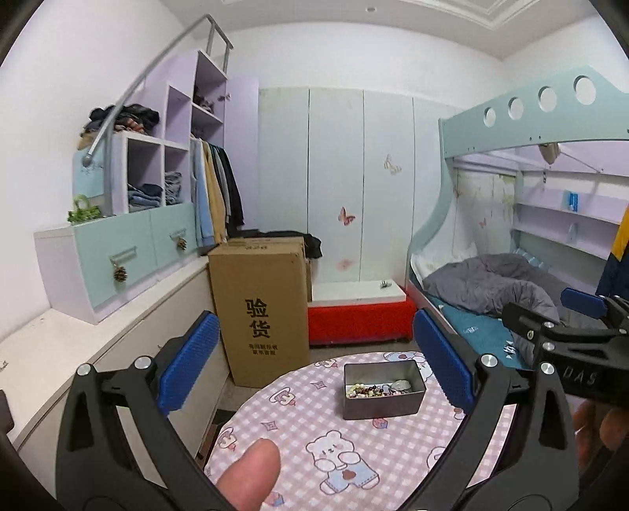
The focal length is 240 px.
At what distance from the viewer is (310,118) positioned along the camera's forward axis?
1548 mm

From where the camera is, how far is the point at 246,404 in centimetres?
38.1

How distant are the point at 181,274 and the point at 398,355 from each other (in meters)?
0.873

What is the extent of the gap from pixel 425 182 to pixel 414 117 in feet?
1.671

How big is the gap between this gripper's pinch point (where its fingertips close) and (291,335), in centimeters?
109.5

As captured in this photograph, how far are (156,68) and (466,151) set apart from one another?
1989mm

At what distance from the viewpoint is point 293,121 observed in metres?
1.549

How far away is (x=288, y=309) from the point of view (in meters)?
1.099

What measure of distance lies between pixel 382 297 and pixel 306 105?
1.422 meters

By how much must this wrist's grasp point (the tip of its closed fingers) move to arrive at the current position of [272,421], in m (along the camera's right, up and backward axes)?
(-0.079, -0.285, -0.215)

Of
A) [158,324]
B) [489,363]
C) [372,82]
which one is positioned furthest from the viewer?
[372,82]

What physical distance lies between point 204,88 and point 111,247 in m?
1.406

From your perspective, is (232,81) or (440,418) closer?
(440,418)

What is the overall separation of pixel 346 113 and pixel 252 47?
0.946 meters

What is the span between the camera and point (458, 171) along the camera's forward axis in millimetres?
1618

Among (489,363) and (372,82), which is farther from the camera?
(372,82)

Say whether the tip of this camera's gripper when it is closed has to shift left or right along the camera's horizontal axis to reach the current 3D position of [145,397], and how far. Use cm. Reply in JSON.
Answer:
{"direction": "left", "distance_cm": 5.1}

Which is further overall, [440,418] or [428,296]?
[428,296]

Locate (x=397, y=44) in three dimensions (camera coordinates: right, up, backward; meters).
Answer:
(0.664, 1.627, -1.401)

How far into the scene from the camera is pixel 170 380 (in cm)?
6.2

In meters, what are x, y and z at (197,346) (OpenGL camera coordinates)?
(-0.050, -0.044, -0.087)

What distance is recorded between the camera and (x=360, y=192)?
1.674 m

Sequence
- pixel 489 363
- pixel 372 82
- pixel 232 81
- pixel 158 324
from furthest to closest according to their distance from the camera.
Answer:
pixel 372 82, pixel 232 81, pixel 158 324, pixel 489 363

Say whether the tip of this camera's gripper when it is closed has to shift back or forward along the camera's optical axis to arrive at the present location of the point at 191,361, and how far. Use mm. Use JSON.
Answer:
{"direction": "back", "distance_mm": 51}

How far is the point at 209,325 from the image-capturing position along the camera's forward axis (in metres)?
0.101

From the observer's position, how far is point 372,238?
68.86 inches

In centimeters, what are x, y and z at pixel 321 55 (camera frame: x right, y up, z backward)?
(4.3, 142.0, -143.1)
